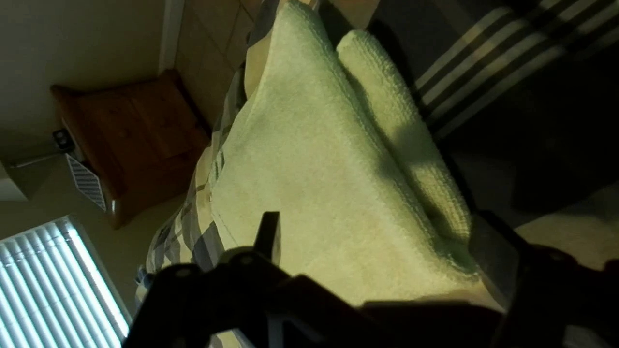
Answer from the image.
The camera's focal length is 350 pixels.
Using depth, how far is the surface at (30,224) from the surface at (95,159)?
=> 61.9 cm.
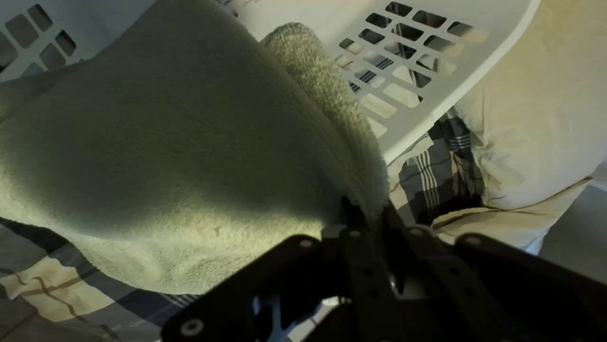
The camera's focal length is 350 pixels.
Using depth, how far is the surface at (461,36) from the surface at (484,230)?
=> 58.0 cm.
